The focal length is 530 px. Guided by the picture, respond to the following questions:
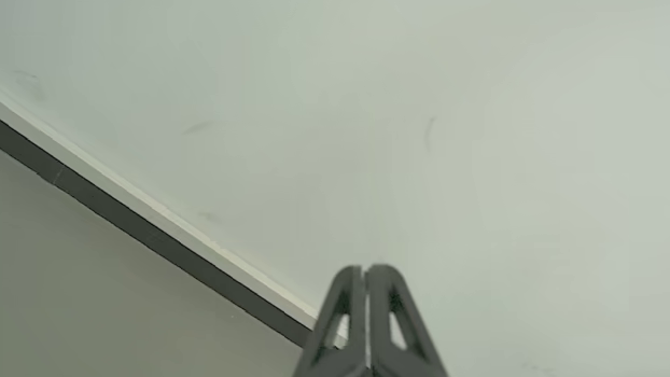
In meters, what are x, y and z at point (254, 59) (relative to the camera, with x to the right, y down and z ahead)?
(-0.086, -0.138, 0.589)

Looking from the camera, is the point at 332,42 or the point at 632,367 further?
the point at 632,367

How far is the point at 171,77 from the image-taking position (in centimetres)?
61.3

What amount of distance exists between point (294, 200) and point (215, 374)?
0.245 meters

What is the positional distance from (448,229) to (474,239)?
0.115ft

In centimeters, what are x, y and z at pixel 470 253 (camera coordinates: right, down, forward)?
(17.3, 8.3, 66.1)

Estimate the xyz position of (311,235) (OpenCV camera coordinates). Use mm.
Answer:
(-29, 62, 686)

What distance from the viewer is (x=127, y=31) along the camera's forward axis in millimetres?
596

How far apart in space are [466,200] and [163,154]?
37.6cm

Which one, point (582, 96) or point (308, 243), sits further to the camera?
point (308, 243)

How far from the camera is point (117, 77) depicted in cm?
62.4

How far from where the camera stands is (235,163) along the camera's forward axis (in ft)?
2.143

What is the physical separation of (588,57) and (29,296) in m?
0.648

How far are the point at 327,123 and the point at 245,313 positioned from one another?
0.322 metres

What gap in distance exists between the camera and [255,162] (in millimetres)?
647

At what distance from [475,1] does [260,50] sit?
0.227 meters

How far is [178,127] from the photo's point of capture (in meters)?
0.642

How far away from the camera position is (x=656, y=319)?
0.664 meters

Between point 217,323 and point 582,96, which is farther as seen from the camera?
point 217,323

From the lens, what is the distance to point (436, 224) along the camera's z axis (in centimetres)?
64.9

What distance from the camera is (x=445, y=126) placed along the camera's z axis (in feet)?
1.939
